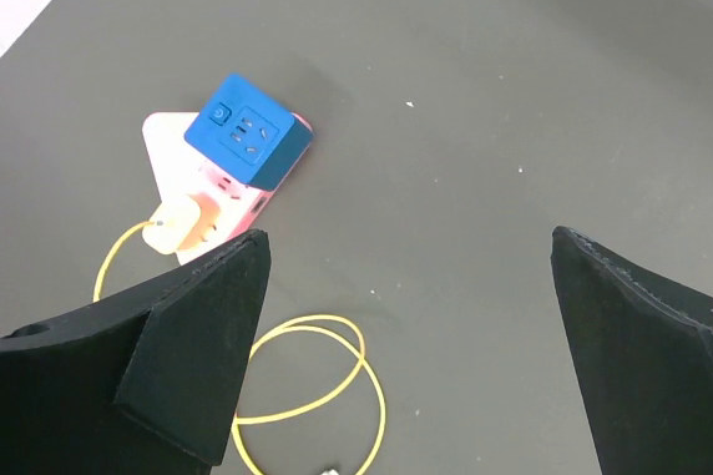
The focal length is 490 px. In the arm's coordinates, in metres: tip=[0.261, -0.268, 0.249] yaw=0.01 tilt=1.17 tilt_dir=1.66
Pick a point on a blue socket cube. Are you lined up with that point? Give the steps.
Blue socket cube: pixel (243, 134)
Where the gripper would land, going straight down: (472, 288)
Offset right in the picture: about -0.144 m
Offset up in the picture: about 0.100 m
Picture right, in the arm's axes = (cos(yaw), sin(yaw)) = (cos(0.01), sin(0.01)) = (1.000, 0.010)
Picture up, in the arm's axes = (-sin(yaw), cos(yaw)) = (-0.010, 1.000)
Move = offset right * picture right + offset up * picture up = -0.144 * (1.000, 0.010) + 0.100 * (-0.010, 1.000) = (-0.145, 0.099) m
Goal = tip + move = (0.261, -0.268) + (-0.145, 0.099) = (0.116, -0.169) m
Length of the move = sqrt((-0.145)^2 + 0.099^2) = 0.176 m
Lined up (within 0.02 m)? 0.176 >= 0.02, so no
